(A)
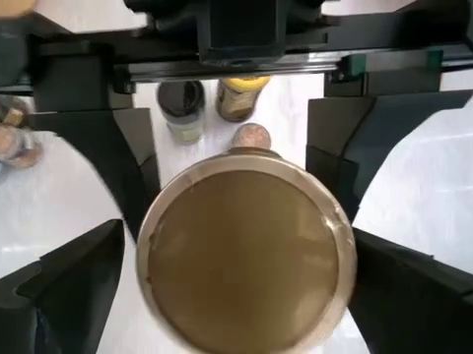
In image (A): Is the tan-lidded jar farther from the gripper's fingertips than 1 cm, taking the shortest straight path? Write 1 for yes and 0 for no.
1

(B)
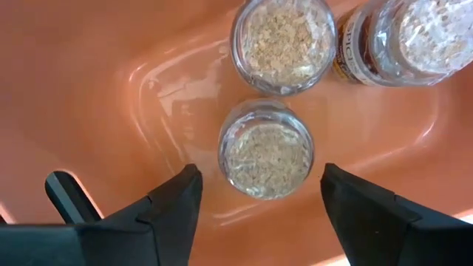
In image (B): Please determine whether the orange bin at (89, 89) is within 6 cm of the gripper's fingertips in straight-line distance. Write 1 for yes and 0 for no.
0

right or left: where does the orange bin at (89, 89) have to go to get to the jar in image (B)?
right

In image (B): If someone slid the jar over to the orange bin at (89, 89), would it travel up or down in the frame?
up

